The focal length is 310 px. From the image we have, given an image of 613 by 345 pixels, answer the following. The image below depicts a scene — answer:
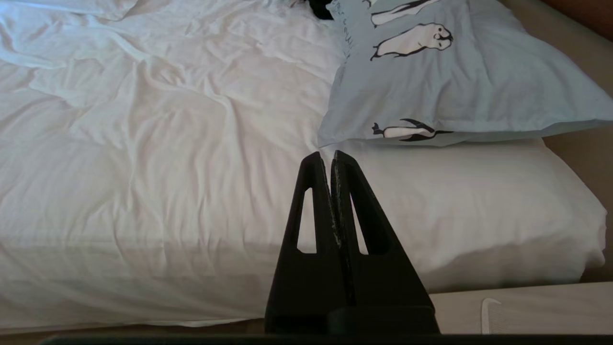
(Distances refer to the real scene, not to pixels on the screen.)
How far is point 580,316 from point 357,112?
0.385 metres

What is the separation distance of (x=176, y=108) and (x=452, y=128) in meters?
0.456

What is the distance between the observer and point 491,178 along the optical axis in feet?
1.479

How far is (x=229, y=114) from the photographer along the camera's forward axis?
0.542 meters

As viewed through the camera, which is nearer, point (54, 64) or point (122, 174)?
point (122, 174)

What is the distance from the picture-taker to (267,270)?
42.6 cm

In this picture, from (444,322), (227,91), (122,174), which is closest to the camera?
(444,322)

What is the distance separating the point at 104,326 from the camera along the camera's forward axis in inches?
19.86

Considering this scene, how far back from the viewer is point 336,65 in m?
0.674

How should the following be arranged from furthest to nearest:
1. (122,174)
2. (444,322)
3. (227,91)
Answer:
(227,91)
(122,174)
(444,322)

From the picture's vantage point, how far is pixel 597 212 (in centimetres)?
42.6

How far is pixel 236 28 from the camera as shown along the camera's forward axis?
31.51 inches

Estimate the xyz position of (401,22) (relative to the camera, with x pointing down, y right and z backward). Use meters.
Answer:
(-0.236, 0.146, -0.479)

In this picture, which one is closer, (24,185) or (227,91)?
(24,185)

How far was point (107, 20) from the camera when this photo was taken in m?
0.810

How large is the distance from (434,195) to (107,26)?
876 millimetres

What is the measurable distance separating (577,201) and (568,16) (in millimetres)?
427

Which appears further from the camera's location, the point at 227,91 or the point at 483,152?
the point at 227,91

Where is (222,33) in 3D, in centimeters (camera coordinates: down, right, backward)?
(-35.7, -21.6, -78.0)

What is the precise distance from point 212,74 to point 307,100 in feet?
0.719

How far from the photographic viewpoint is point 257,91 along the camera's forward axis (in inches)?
23.47

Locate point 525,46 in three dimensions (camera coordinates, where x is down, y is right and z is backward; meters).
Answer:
(-0.170, 0.292, -0.409)

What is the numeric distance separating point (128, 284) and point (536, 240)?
0.564m
